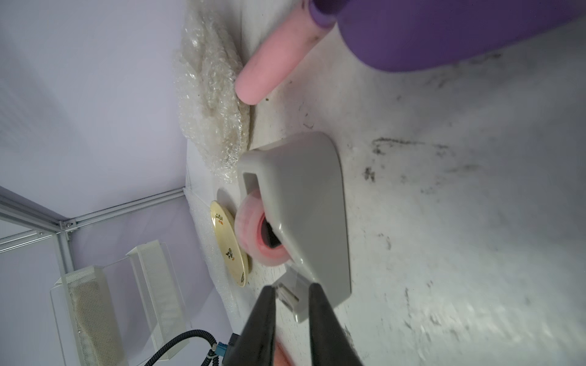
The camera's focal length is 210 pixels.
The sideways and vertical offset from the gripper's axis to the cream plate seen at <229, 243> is 12.8 centimeters to the left and 21.4 centimeters down.
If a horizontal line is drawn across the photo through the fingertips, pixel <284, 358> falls below it.
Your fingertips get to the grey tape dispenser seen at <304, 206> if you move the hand 0.8 centimeters to the right, 2.0 centimeters up and 4.1 centimeters forward.
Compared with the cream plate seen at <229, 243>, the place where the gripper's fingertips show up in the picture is lower.
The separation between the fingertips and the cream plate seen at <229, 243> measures 36.4 centimeters.
